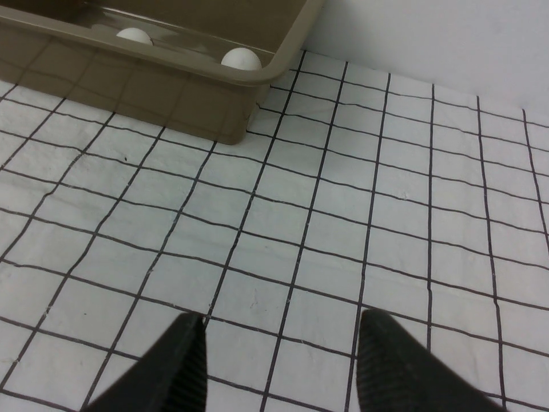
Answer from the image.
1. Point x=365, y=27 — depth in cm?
55.2 cm
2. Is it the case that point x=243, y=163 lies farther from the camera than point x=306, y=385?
Yes
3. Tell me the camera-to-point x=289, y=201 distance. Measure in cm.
41.5 cm
